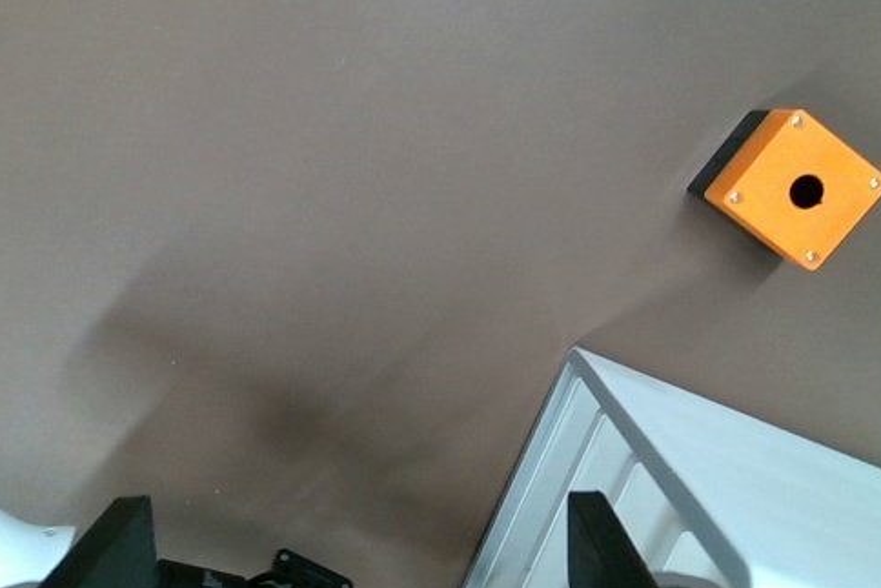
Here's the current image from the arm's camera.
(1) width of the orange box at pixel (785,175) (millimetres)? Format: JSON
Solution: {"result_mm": 94}
